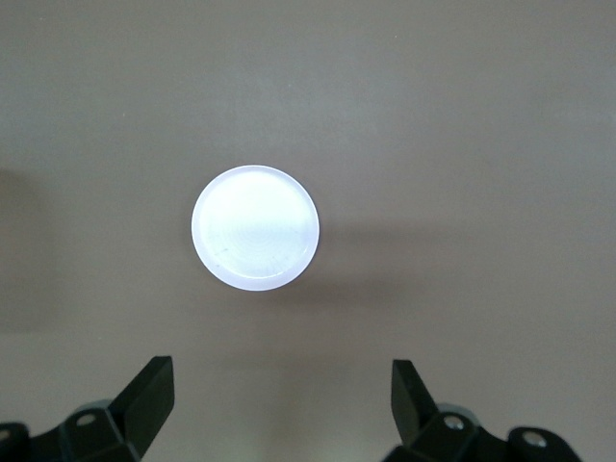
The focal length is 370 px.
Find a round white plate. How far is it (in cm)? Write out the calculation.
Location: (255, 218)
Opposite edges: (192, 228), (319, 228)
Apparent size = 319 - 192 = 127 px
Physical size ≈ 18.6 cm
Distance = focal length · physical size / apparent size = 370 · 18.6 / 127 = 54.2 cm
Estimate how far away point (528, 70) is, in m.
0.518
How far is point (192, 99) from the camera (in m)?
0.527
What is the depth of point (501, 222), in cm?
55.6
